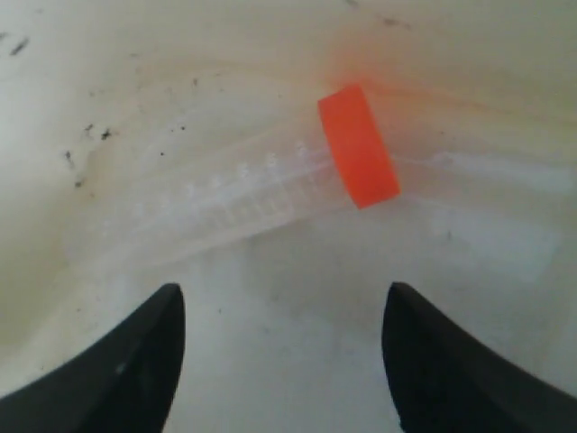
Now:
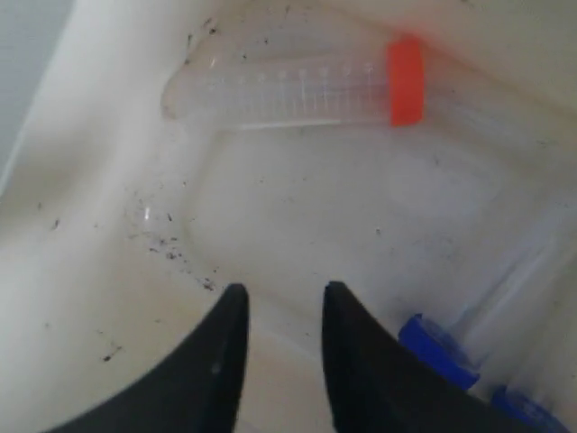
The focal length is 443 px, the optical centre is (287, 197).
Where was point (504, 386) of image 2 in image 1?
out of view
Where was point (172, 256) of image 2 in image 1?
hidden
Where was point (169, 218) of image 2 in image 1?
hidden
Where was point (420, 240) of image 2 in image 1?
hidden
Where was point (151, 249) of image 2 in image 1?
hidden
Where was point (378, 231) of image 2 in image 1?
hidden
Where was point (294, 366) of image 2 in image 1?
out of view
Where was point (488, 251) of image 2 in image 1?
[566, 333]
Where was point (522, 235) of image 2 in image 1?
out of view
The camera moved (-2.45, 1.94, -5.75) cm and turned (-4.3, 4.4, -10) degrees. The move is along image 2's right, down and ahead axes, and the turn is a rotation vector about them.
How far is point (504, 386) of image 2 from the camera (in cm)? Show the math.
Match in image 1: out of view, so can't triangulate
Estimated depth ≈ 20.8 cm
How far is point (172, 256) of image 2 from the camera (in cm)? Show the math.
Match in image 1: hidden, so can't triangulate
Estimated depth ≈ 23.0 cm
